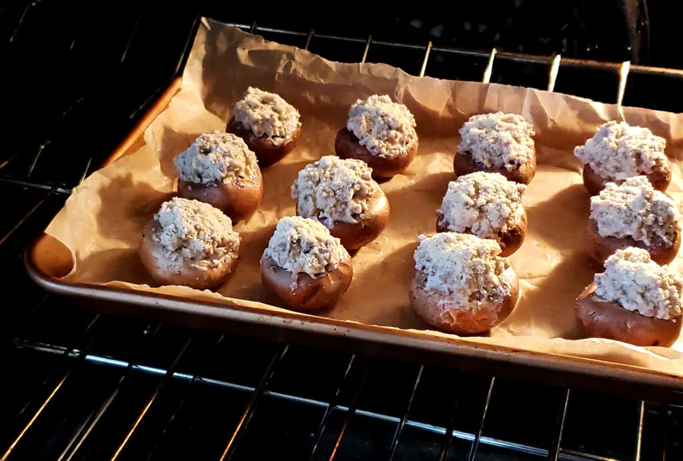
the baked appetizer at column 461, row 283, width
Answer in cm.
Around 5.5 centimetres
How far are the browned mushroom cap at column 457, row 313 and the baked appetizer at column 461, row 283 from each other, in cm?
Around 1.5 centimetres
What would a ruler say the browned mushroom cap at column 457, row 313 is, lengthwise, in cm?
Around 4.9 centimetres
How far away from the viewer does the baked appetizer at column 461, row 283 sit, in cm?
Around 48.5 centimetres
